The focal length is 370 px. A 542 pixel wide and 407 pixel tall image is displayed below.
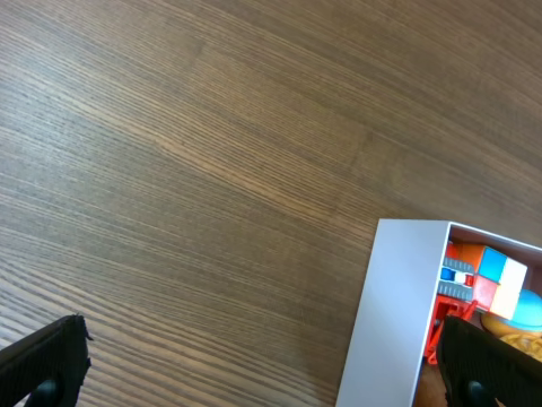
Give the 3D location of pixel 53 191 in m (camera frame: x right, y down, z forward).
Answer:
(-0.164, -0.009, 0.272)

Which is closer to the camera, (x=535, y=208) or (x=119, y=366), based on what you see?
(x=119, y=366)

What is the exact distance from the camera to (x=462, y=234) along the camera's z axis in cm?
28.8

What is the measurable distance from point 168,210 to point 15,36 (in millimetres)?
173

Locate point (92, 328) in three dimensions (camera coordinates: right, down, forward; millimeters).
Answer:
(-137, 96, 276)

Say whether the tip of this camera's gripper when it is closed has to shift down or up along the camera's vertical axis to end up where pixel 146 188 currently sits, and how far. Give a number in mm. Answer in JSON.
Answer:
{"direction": "up", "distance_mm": 46}

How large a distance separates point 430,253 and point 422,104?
166 millimetres

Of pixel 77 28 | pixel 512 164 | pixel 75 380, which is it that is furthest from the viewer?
pixel 512 164

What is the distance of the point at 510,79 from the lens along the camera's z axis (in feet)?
1.25

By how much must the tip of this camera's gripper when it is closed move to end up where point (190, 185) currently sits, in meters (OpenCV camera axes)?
(-0.063, -0.048, 0.203)

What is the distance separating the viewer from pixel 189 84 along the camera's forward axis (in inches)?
11.82

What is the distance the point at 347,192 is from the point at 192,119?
14.9 cm

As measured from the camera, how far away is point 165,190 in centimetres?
29.3

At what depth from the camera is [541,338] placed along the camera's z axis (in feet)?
1.14

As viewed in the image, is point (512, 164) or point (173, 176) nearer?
point (173, 176)

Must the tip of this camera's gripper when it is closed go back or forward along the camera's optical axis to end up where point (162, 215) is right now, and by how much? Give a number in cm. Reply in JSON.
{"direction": "forward", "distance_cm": 19.6}

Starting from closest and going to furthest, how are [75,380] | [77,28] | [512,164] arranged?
[75,380] → [77,28] → [512,164]

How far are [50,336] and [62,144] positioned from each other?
0.778 ft

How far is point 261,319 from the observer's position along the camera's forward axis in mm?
309

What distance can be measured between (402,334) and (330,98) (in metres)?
0.20

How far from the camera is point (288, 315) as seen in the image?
31.5 cm

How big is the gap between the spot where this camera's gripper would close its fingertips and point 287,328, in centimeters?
23.2

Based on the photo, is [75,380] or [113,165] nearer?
[75,380]

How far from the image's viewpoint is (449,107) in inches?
14.25

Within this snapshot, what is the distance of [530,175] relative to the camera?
385mm

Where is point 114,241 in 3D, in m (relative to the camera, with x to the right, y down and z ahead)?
(-0.122, 0.029, 0.282)

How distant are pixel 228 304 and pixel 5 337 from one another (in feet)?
0.54
